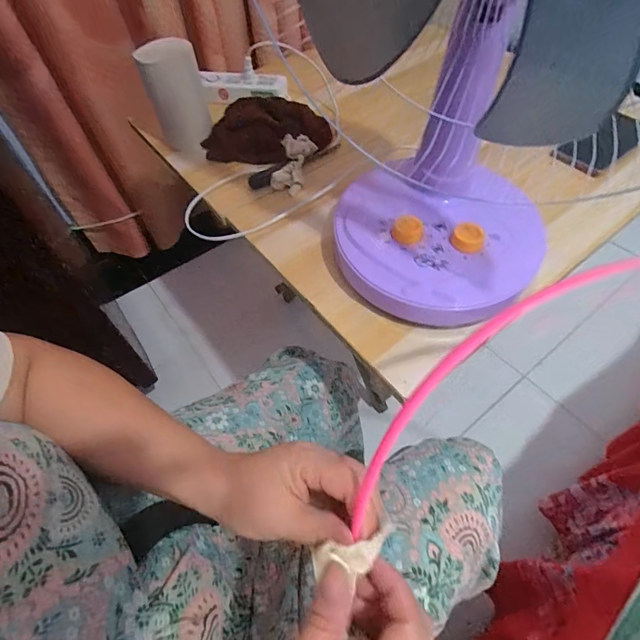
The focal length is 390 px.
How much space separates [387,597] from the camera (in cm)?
20.7

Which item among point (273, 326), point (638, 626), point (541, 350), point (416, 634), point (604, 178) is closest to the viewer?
point (416, 634)

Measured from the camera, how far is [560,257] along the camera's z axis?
44.4 centimetres

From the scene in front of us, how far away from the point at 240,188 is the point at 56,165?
26.86 inches

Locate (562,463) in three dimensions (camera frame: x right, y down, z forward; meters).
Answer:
(0.527, 0.312, 0.855)

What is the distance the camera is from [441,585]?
0.327m

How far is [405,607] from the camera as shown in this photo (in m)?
0.200

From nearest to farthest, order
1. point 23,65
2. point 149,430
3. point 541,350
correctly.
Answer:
point 149,430
point 23,65
point 541,350

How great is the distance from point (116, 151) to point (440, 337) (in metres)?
0.893

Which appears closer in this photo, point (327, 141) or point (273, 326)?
point (327, 141)

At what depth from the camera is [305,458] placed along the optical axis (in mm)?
253

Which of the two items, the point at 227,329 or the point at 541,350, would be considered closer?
the point at 541,350

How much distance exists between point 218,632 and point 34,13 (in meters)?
1.001

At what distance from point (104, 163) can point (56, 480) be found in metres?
0.913

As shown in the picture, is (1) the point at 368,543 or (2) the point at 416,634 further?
(1) the point at 368,543

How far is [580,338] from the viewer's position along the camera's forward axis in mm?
1006

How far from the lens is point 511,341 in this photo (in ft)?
3.128

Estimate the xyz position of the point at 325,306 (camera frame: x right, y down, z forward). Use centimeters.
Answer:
(0.6, -1.6, 44.1)

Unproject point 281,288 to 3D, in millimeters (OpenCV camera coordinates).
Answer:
(-105, -86, 1037)

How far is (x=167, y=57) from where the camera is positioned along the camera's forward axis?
1.819 ft

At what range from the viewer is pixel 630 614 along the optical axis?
35.5cm

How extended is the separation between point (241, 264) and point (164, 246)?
0.951 feet

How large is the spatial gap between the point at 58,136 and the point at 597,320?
1.415 meters
